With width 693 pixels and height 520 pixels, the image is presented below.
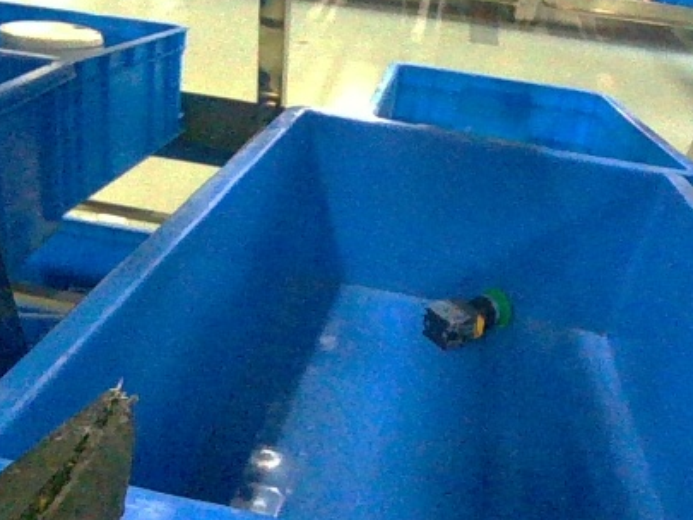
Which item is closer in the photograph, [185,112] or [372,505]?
[372,505]

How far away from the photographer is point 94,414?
0.303 feet

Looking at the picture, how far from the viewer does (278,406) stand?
515mm

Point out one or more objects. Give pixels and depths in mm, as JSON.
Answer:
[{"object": "green button", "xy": [467, 319], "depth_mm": 601}]

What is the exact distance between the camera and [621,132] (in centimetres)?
86.4

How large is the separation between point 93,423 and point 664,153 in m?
0.74

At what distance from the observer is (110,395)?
96 millimetres

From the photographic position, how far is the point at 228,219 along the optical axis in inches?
17.22

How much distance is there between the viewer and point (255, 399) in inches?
20.34

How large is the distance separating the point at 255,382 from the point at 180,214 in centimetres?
19.1

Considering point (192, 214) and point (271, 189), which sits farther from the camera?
point (271, 189)

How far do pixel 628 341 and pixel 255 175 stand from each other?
1.156 ft

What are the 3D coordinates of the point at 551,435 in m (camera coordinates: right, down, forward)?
(0.158, 0.135, 0.523)

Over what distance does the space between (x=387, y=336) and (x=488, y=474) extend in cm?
17.0

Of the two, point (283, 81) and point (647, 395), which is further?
point (283, 81)

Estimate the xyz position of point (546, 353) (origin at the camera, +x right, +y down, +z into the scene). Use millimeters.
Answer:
(181, 85, 619)

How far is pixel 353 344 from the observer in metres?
0.59

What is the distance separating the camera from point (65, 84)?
68.6 cm
